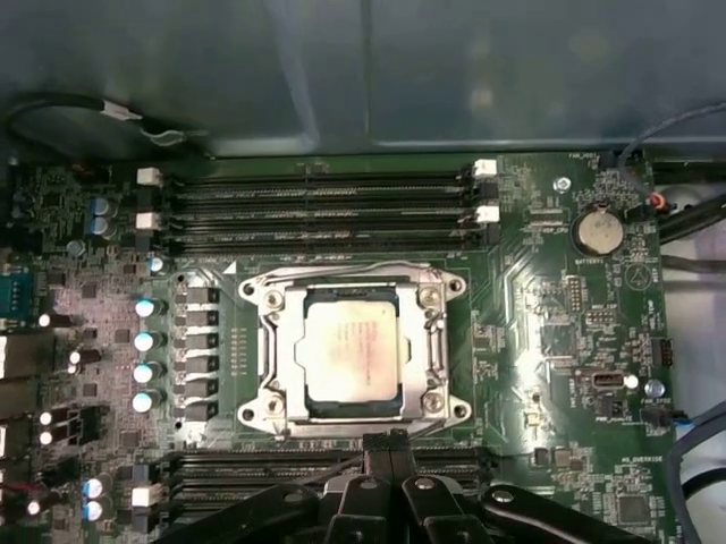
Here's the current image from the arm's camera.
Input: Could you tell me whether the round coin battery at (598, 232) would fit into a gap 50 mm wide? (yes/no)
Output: Yes.
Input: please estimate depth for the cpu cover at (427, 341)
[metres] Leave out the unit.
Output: 0.197
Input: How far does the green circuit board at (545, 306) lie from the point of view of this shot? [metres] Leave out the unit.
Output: 0.204
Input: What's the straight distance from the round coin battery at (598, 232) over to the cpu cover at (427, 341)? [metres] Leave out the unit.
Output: 0.092
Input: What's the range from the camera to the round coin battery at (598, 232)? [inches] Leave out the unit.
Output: 7.9
